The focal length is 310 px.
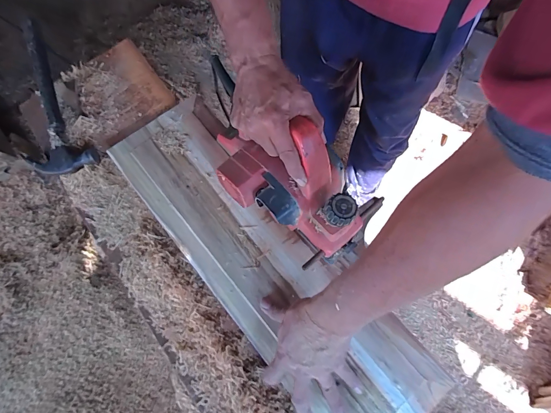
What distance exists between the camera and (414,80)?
0.547m

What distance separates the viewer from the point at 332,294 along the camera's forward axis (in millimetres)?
306

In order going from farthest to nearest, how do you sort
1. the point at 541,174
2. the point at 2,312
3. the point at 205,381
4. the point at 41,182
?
the point at 41,182 → the point at 2,312 → the point at 205,381 → the point at 541,174

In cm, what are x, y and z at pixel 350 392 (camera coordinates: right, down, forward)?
(9.8, 24.3, 40.4)

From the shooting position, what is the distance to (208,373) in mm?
433

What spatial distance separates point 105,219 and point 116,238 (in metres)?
0.038

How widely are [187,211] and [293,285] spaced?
0.196 meters

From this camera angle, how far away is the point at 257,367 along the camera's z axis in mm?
435

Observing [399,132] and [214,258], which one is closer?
[214,258]

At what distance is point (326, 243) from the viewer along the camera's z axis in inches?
17.27

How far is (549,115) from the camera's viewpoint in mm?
155

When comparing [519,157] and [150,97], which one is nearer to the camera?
[519,157]

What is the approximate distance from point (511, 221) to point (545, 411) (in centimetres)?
120.1

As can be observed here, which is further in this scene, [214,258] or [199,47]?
[199,47]

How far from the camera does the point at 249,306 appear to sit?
1.448 ft

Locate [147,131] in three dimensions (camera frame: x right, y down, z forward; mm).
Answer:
(-215, -125, 522)

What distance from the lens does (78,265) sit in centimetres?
92.6

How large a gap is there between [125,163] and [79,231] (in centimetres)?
70.9

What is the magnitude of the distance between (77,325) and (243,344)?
66.1cm

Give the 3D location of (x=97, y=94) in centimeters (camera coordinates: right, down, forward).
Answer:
(-32.1, -20.3, 56.0)

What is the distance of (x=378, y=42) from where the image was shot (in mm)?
539

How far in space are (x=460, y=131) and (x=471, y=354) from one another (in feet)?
2.586

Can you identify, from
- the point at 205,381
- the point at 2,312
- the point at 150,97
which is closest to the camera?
the point at 205,381
